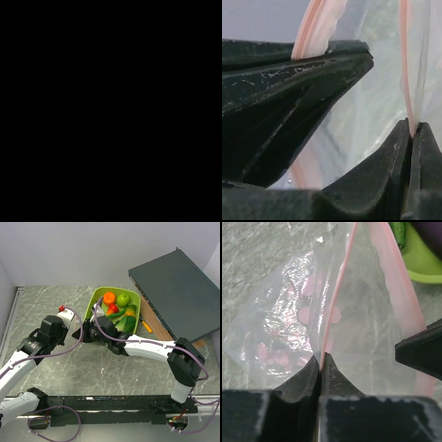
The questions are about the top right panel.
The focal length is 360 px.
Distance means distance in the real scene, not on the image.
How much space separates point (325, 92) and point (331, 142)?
0.43m

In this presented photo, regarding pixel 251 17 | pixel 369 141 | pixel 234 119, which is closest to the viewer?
pixel 234 119

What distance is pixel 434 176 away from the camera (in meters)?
0.09

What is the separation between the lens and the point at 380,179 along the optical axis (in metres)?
0.09

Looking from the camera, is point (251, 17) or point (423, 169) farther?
point (251, 17)

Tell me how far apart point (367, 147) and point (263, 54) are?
1.189ft

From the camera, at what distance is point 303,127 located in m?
0.18

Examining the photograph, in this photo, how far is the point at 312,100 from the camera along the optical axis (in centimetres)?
17.2

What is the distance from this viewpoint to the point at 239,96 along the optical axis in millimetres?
142

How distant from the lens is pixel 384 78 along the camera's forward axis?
481 millimetres

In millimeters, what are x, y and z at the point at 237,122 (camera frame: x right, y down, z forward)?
(-35, 5, 156)

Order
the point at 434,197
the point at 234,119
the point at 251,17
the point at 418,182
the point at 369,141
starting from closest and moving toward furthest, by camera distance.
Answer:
the point at 434,197 → the point at 418,182 → the point at 234,119 → the point at 369,141 → the point at 251,17

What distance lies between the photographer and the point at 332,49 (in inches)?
6.72

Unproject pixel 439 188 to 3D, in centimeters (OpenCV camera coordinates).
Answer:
(2.3, 1.7, 7.7)

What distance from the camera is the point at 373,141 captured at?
1.612 feet

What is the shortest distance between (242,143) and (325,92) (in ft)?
0.13

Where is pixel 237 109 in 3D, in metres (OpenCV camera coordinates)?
(-0.033, -0.001, 0.144)

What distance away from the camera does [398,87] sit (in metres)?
0.45

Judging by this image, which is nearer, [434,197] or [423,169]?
[434,197]

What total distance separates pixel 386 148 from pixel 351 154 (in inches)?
17.00

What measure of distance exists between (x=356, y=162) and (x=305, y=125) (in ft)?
1.16

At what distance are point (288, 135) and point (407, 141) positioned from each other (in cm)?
7.4
